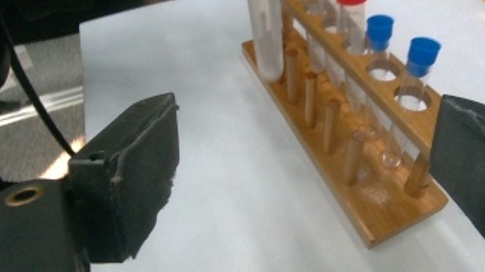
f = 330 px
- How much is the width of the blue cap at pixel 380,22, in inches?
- around 0.6in
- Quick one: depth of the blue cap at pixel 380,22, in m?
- around 0.205m
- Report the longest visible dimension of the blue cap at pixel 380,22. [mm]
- around 22mm
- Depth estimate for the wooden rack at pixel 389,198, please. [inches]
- around 9.3in
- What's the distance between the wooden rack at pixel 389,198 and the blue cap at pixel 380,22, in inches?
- around 4.9in
